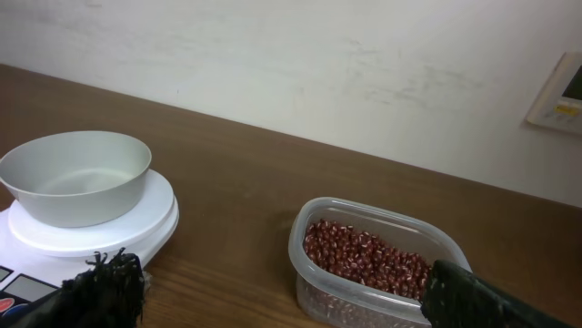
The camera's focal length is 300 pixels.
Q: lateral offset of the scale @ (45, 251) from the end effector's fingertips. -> Left by 8.0 in
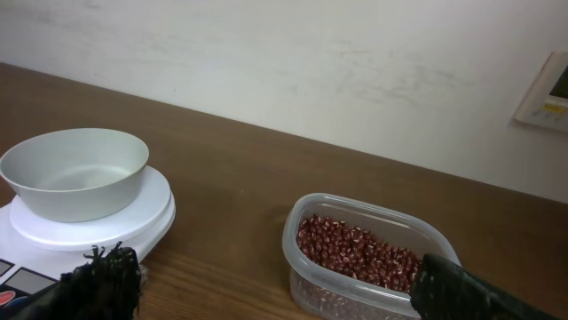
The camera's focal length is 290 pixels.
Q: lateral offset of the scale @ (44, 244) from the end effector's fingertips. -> Left by 8.1 in
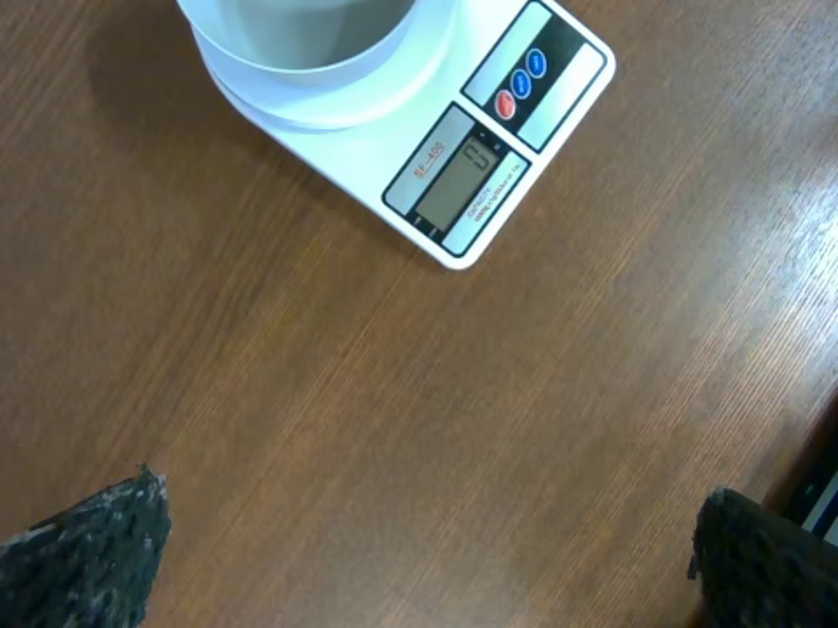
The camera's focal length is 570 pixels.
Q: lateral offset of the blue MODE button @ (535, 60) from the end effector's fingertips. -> Right by 2.0 in
